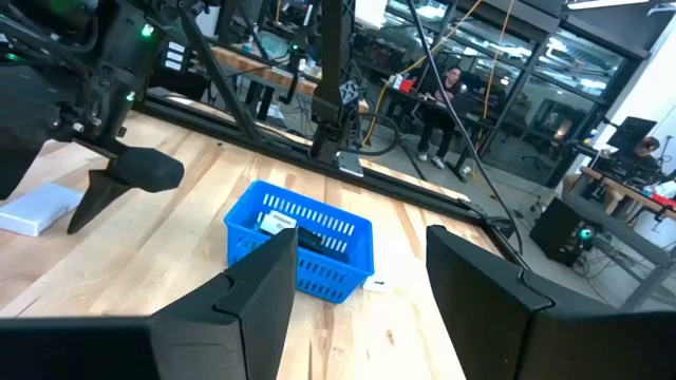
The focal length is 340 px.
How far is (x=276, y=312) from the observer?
0.081 metres

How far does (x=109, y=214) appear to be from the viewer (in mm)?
352

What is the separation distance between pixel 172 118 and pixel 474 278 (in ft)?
2.130

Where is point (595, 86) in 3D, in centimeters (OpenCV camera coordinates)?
(336.8, -131.3, 442.5)

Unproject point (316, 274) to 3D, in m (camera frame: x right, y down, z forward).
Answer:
(-0.019, 0.085, 0.332)

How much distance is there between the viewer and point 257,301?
2.63 inches

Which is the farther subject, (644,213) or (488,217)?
(644,213)

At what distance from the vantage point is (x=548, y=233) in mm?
3155

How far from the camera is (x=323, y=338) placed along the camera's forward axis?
1.033ft

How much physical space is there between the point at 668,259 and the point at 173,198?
3.401 metres

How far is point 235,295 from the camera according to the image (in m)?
0.065

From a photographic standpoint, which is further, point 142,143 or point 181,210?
point 142,143

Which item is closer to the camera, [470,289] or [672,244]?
[470,289]

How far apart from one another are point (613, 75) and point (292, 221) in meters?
5.563

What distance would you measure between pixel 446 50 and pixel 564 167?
7.449 ft

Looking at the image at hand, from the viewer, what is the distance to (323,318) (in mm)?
337

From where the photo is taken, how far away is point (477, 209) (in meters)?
0.752

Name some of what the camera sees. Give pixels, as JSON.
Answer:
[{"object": "blue tray", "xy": [303, 253]}]
